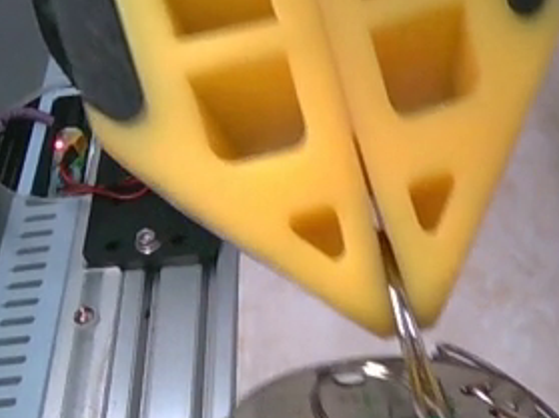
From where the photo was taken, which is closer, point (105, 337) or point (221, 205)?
point (221, 205)

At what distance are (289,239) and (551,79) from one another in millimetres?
443

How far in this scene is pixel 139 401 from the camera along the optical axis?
15.40 inches

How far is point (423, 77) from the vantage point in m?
0.09

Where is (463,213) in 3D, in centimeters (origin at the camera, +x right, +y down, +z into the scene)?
(1.9, 0.0, 8.2)

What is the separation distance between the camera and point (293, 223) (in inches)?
3.27

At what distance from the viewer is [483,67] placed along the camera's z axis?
79mm

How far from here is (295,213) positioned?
82 mm

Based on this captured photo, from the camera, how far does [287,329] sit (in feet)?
1.31

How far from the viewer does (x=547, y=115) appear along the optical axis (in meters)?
0.46

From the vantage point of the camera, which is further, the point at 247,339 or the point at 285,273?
the point at 247,339

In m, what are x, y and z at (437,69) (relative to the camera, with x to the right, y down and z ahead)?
(0.018, -0.016, 0.088)

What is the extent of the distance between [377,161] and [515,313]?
329mm

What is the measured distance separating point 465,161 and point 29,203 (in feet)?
1.39

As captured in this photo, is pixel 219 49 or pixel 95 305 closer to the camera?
pixel 219 49

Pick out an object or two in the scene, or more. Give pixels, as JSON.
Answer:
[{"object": "keyring", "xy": [413, 381]}]

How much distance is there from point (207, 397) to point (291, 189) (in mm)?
320

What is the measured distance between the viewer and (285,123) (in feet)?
0.30
